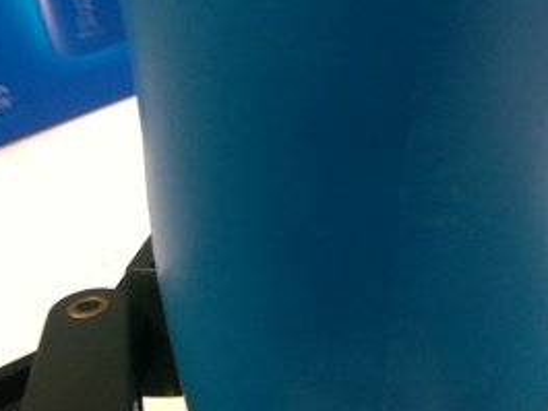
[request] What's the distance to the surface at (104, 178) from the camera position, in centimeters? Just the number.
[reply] 28.5
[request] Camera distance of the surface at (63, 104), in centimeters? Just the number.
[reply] 35.3
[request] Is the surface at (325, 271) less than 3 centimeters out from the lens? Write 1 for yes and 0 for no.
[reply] 0
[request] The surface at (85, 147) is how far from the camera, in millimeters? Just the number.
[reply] 322
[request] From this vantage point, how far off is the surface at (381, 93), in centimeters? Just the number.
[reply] 3.9
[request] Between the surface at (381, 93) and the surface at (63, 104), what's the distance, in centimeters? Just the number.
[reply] 36.5
